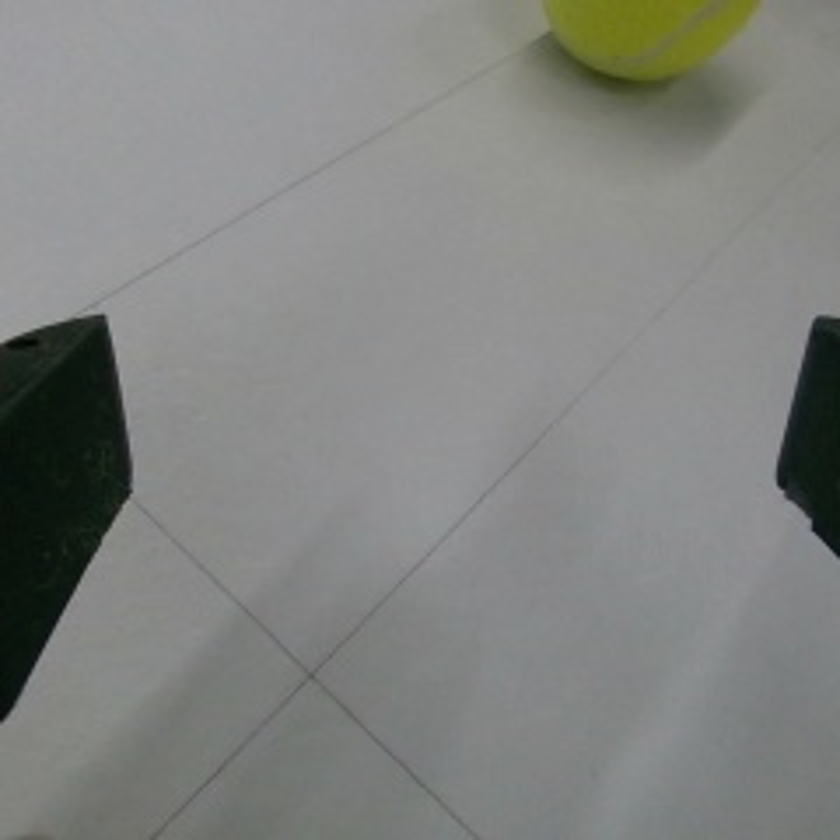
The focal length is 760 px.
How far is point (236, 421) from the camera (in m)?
0.150
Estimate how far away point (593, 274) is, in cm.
18.4
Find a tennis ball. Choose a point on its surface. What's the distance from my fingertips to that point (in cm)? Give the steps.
Where the fingertips would meet: at (439, 387), depth ≈ 10.8 cm
Tennis ball: at (638, 40), depth ≈ 21.0 cm
Forward = object depth - fingertip depth = 21.0 - 10.8 = 10.2 cm
Right of the fingertips ≈ 6.0 cm
Down from the fingertips ≈ -10.1 cm
Distance = sqrt(forward^2 + right^2 + down^2) = sqrt(10.2^2 + 6.0^2 + (-10.1)^2) = 15.6 cm
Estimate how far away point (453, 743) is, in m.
0.118
